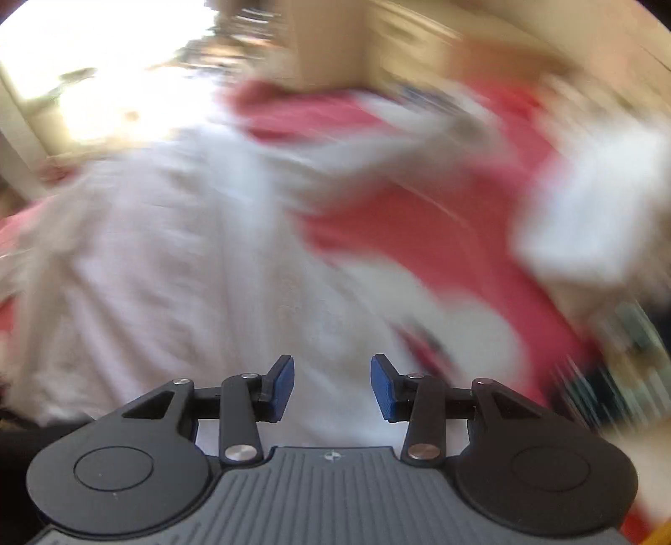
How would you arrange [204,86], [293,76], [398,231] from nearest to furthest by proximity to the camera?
[398,231]
[293,76]
[204,86]

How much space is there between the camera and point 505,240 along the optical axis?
295 mm

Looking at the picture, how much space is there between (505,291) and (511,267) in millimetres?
31

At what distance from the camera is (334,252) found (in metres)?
0.300

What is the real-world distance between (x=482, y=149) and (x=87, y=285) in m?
0.547

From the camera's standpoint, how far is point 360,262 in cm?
29.4

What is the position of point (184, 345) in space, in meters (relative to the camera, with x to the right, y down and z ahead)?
(-0.143, 0.057, 0.274)

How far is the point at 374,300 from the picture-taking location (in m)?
0.276

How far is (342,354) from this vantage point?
258 millimetres

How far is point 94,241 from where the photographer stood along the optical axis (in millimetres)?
337

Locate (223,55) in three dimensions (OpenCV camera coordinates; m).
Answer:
(-0.646, -1.353, 1.395)

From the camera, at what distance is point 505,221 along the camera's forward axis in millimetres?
306

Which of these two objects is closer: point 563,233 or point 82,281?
point 563,233

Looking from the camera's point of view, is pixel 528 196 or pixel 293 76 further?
pixel 293 76

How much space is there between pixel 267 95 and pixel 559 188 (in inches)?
55.36

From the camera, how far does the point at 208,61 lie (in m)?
1.393

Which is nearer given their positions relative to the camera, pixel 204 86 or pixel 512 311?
pixel 512 311

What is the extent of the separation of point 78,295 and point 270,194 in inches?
11.20

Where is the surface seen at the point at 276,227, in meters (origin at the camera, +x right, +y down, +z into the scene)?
(-0.058, -0.060, 0.315)

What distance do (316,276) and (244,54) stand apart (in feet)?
5.774

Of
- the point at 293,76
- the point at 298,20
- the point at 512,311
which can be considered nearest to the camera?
the point at 512,311

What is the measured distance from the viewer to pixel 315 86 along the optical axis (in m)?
1.196

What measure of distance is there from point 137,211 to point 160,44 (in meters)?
2.886
